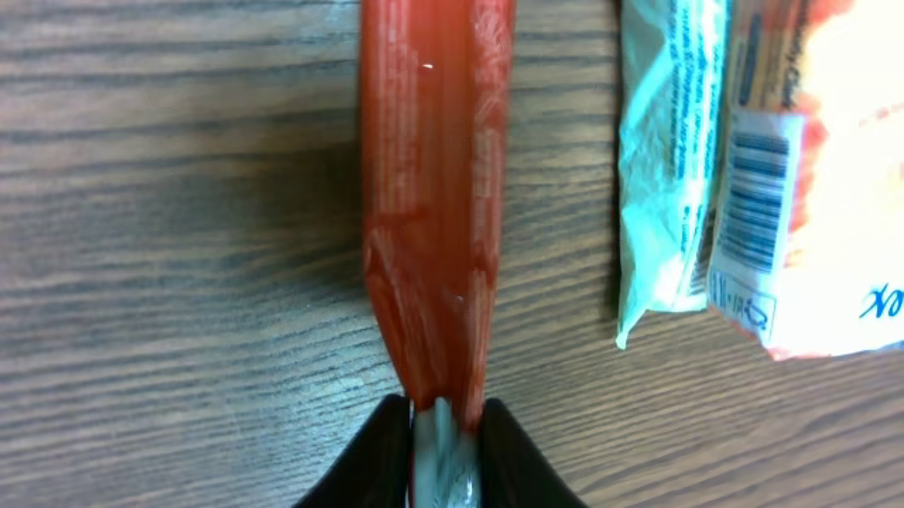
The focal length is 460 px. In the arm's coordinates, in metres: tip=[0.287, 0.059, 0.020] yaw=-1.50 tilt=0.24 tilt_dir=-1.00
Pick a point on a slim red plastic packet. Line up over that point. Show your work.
Slim red plastic packet: at (434, 43)
Going straight down, the gripper lands at: (446, 420)
Error right in the image ≈ 0.001 m
Error up in the image ≈ 0.075 m
Image right, in the arm's axes = (cos(yaw), sin(yaw)) = (cos(-1.50), sin(-1.50)) = (0.071, -0.997)
Image up, in the arm's axes = (-sin(yaw), cos(yaw)) = (0.997, 0.071)
Move = error right × image right + error up × image up = 0.001 × (0.071, -0.997) + 0.075 × (0.997, 0.071) = (0.075, 0.004) m
Target = tip + move = (0.287, 0.059) + (0.075, 0.004) = (0.362, 0.063) m
Length of the move = √(0.075² + 0.004²) = 0.075 m
Lined up to begin with (within 0.02 m)? 0.075 ≥ 0.02, so no
